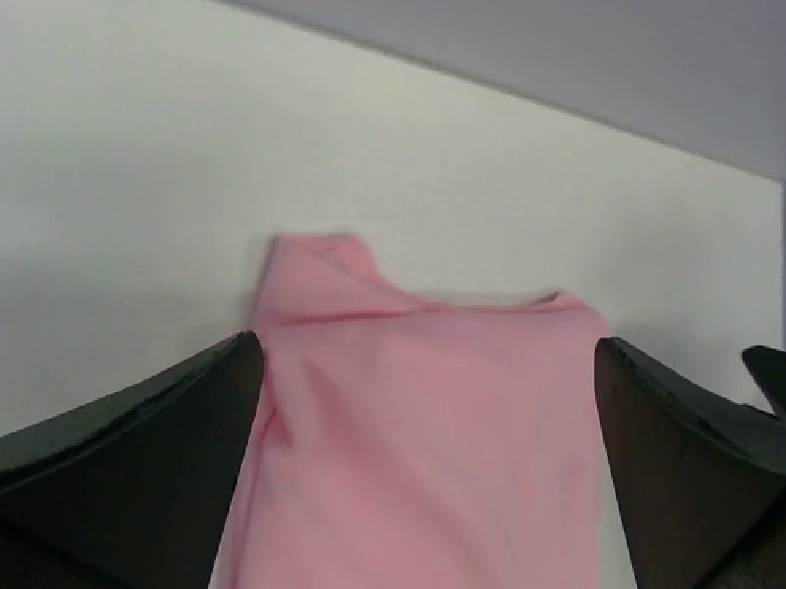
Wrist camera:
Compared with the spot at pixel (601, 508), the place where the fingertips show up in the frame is higher.
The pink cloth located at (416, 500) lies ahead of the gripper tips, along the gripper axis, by 0.03 metres.
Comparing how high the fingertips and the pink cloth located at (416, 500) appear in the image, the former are higher.
